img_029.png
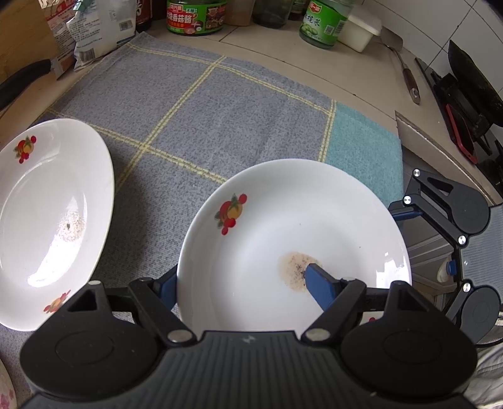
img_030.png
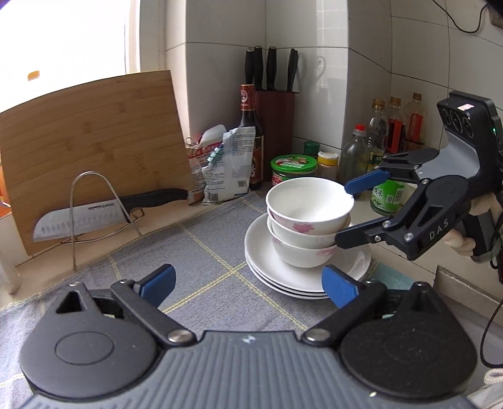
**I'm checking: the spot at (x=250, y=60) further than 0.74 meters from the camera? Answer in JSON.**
{"value": false}

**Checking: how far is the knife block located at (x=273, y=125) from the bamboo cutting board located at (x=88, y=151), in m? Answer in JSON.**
{"value_m": 0.407}

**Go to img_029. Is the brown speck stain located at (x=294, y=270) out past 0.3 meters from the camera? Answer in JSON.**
{"value": false}

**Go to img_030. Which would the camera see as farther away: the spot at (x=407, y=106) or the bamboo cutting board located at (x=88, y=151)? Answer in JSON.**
{"value": "spot at (x=407, y=106)"}

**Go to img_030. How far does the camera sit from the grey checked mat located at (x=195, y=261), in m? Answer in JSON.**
{"value_m": 0.355}

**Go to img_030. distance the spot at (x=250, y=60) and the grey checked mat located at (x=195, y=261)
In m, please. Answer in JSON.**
{"value_m": 0.437}

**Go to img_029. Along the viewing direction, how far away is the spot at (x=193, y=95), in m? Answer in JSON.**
{"value_m": 0.225}

